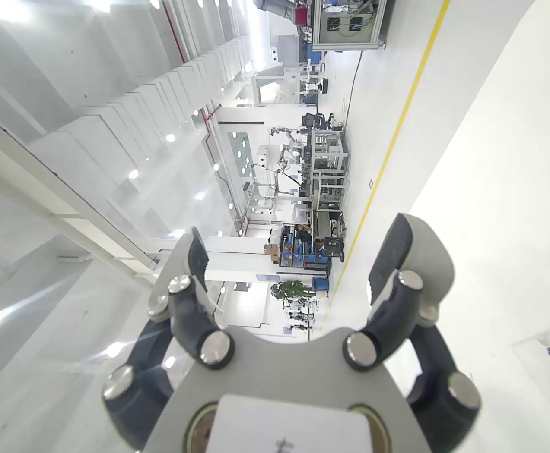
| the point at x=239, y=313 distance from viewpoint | 321.7 inches. |
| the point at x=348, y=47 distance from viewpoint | 87.2 inches. |
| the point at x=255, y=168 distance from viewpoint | 251.1 inches. |
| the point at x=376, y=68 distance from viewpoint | 92.7 inches. |
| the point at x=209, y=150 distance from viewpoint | 229.8 inches. |
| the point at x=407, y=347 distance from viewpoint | 22.4 inches. |
